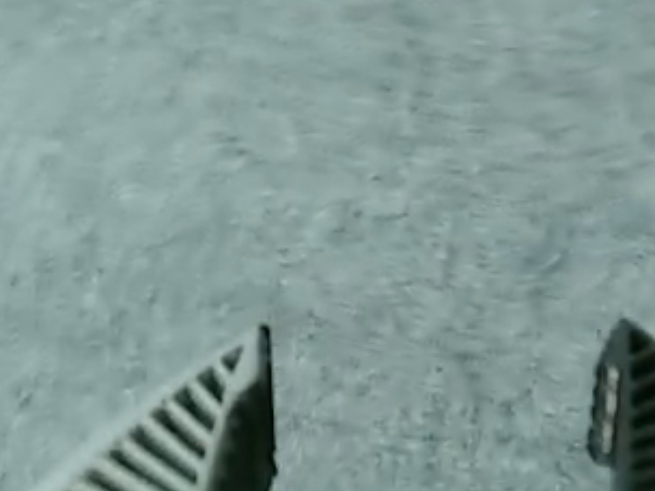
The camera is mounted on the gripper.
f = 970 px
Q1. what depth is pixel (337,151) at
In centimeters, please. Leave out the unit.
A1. 35.1

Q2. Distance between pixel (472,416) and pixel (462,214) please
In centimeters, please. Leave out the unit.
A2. 7.1

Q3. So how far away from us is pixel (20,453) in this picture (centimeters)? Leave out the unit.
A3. 31.7

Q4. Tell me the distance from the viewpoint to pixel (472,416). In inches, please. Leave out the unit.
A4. 11.6

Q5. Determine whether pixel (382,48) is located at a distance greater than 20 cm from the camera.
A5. yes

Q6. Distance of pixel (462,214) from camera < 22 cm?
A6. no

